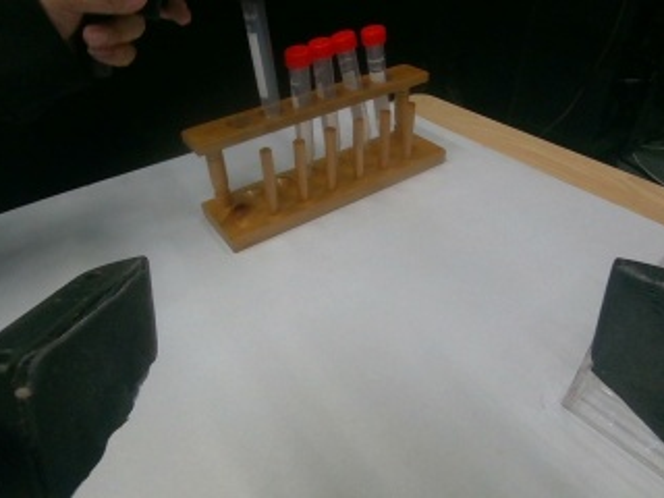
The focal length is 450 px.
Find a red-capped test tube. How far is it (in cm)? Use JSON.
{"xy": [345, 38], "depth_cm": 37.8}
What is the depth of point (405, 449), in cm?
23.9
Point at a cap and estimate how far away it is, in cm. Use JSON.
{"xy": [372, 32], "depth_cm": 38.9}
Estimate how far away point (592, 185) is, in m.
0.46
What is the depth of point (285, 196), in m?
0.41
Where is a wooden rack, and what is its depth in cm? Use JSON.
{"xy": [252, 212], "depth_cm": 39.0}
